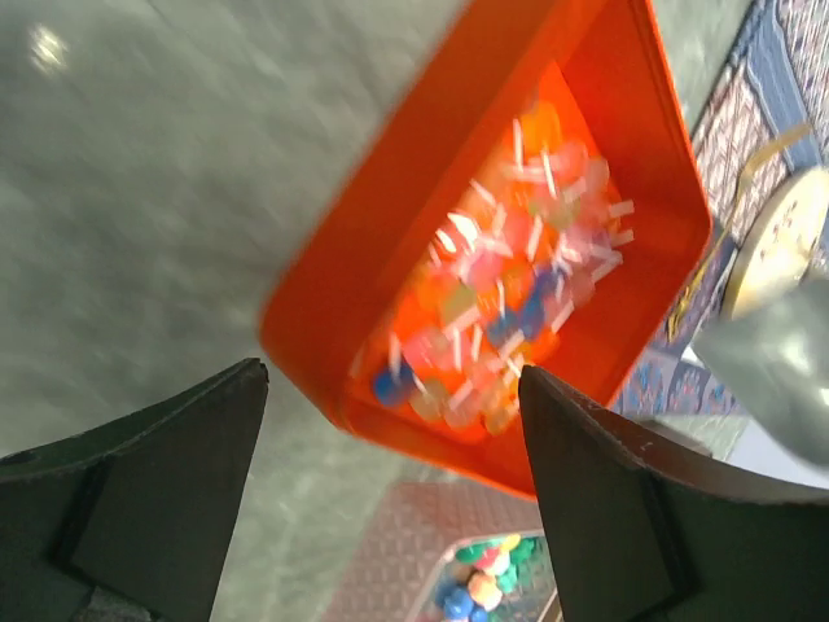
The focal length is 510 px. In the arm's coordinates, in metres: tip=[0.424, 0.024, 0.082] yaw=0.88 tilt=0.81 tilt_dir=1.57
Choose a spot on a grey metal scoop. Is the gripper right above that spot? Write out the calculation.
Grey metal scoop: pixel (770, 353)
Spot straight below the gripper: (375, 363)
Gap right in the image ≈ 0.162 m
Gap up in the image ≈ -0.025 m
Image right, in the arm's axes = (cos(yaw), sin(yaw)) = (cos(0.88), sin(0.88)) = (0.637, 0.771)
Image up, in the arm's axes = (-sin(yaw), cos(yaw)) = (-0.771, 0.637)
Move = gap right · image right + gap up · image up = 0.162 · (0.637, 0.771) + (-0.025) · (-0.771, 0.637) = (0.122, 0.109) m
Goal = tip + move = (0.424, 0.024) + (0.122, 0.109) = (0.546, 0.133) m
Length of the move = √(0.122² + 0.109²) = 0.164 m
Lined up (within 0.02 m)? 0.164 ≥ 0.02, so no
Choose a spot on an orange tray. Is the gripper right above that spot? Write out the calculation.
Orange tray: pixel (612, 87)
Spot straight below the gripper: (375, 363)
Gap right in the image ≈ 0.147 m
Gap up in the image ≈ 0.080 m
Image right, in the arm's axes = (cos(yaw), sin(yaw)) = (cos(0.88), sin(0.88)) = (0.637, 0.771)
Image up, in the arm's axes = (-sin(yaw), cos(yaw)) = (-0.771, 0.637)
Move = gap right · image right + gap up · image up = 0.147 · (0.637, 0.771) + 0.080 · (-0.771, 0.637) = (0.032, 0.164) m
Goal = tip + move = (0.424, 0.024) + (0.032, 0.164) = (0.456, 0.188) m
Length of the move = √(0.032² + 0.164²) = 0.167 m
Lined up (within 0.02 m)? 0.167 ≥ 0.02, so no
